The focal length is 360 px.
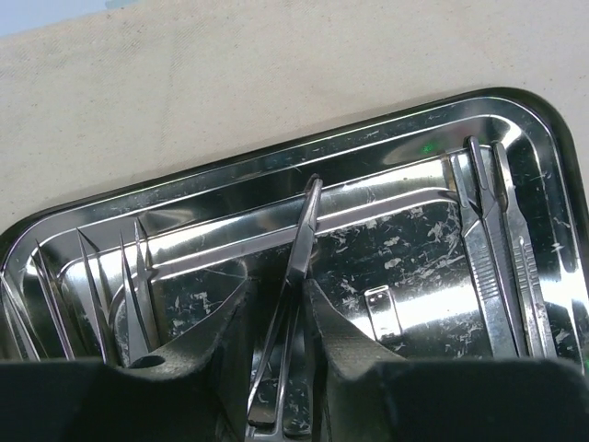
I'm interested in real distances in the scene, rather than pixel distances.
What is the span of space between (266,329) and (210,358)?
8.2 centimetres

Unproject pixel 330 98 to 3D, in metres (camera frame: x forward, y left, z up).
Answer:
(0.149, -0.013, 0.052)

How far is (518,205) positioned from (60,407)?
0.560 feet

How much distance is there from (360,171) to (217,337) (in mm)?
93

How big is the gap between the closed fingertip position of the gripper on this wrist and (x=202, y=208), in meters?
0.045

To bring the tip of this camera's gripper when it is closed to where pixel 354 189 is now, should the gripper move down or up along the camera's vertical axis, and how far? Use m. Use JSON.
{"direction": "up", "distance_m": 0.039}

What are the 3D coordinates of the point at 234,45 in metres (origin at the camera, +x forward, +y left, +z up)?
(0.146, 0.027, 0.073)

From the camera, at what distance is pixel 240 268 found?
0.152 m

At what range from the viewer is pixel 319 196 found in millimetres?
150

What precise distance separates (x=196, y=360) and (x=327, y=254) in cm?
8.9

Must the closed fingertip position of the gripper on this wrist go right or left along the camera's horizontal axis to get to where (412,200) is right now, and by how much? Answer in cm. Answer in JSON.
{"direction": "right", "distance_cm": 5.6}

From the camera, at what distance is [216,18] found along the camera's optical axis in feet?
0.475

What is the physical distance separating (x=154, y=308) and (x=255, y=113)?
0.302 ft

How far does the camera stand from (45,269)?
0.480ft

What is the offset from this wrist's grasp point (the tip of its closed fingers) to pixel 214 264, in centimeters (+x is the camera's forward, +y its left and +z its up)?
(0.3, 2.8, 0.7)

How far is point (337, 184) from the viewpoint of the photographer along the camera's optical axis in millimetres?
151

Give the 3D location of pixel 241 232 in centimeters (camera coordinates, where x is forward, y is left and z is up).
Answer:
(15.0, 2.5, -0.4)

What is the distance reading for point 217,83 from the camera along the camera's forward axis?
147 mm

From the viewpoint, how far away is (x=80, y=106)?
14.5 cm

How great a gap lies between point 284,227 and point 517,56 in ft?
0.406

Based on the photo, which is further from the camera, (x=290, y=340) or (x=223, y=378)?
(x=290, y=340)

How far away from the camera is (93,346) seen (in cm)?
14.9

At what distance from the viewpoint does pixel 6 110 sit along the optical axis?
0.143 m

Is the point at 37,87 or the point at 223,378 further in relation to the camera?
the point at 37,87
